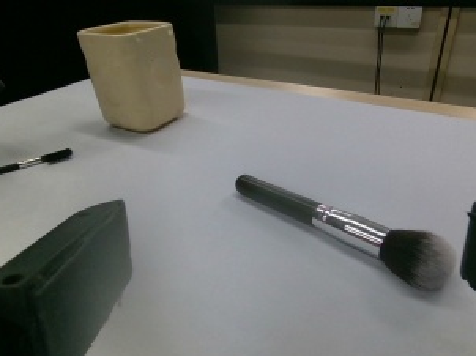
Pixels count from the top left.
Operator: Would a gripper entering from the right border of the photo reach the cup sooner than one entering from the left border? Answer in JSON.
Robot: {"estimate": "no"}
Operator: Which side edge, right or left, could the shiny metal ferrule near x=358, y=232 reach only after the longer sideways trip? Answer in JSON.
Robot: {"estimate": "left"}
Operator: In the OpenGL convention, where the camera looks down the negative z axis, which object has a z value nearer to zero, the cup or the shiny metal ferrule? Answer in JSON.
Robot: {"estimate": "the shiny metal ferrule"}
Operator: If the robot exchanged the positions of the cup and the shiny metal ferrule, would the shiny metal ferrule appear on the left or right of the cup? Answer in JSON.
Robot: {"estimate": "left"}
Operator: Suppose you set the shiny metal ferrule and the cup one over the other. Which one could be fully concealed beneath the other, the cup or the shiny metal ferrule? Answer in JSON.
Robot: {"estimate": "the shiny metal ferrule"}
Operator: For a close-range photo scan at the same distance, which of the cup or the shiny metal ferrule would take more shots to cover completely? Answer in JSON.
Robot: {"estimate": "the cup"}
